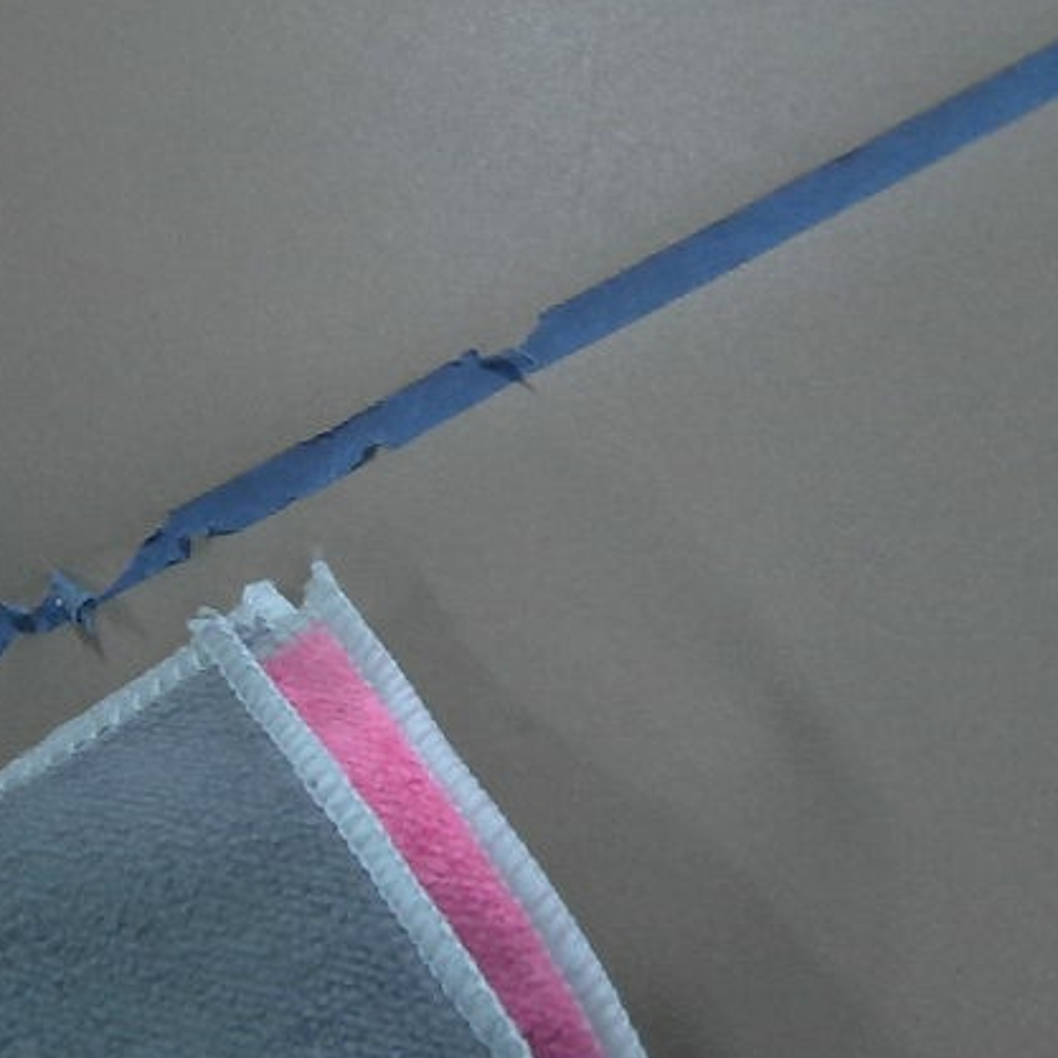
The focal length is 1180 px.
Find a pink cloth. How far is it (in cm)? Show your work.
Pixel: (315, 673)
Edges: (445, 915), (500, 879)
Size in pixels = √((500 − 445)² + (915 − 879)²) = 66 px
Physical size ≈ 1.1 cm
Depth = focal length × physical size ÷ size in pixels = 1180 × 1.1 ÷ 66 = 19.7 cm
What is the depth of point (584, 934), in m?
0.197
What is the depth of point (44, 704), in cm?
21.8
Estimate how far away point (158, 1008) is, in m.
0.195
